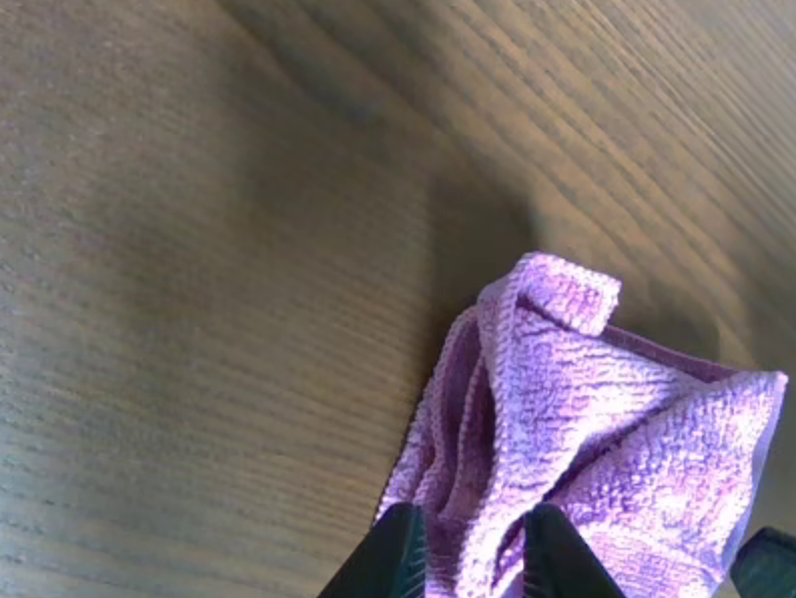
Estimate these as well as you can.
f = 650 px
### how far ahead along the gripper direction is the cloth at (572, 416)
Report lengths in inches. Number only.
2.8

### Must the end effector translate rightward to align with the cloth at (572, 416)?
Yes.

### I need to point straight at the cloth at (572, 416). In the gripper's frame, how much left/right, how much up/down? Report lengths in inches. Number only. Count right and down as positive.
(1.1, 1.2)

